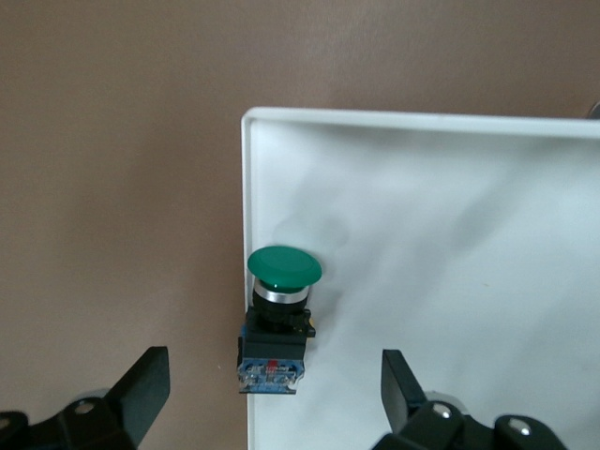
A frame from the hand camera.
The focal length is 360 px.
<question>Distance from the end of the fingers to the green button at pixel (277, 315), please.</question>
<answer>Around 0.023 meters to the green button at pixel (277, 315).</answer>
